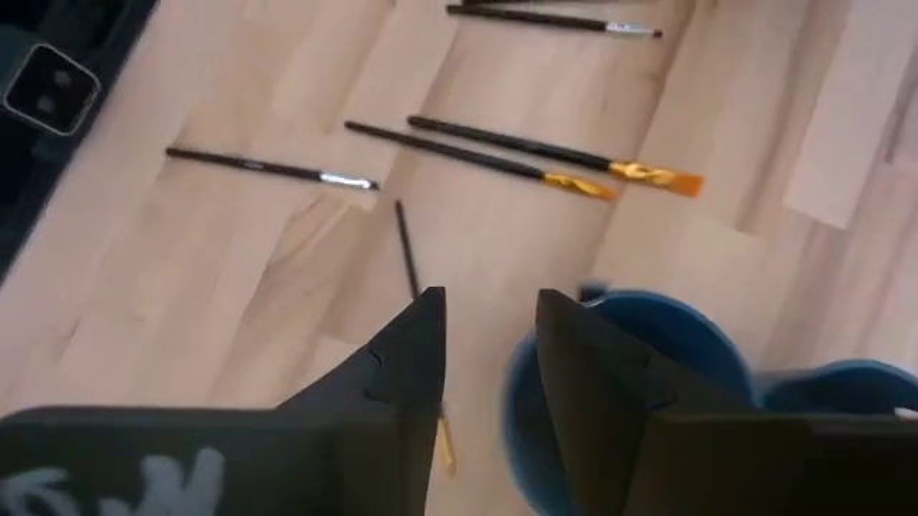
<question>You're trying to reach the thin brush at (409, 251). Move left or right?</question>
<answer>left</answer>
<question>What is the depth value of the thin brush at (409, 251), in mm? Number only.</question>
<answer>283</answer>
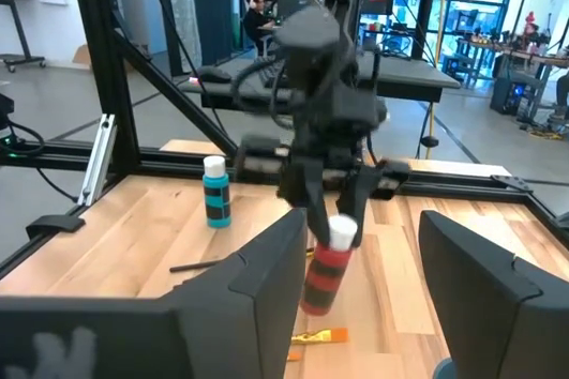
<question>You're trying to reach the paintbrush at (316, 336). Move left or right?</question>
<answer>left</answer>
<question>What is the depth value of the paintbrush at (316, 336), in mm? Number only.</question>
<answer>339</answer>
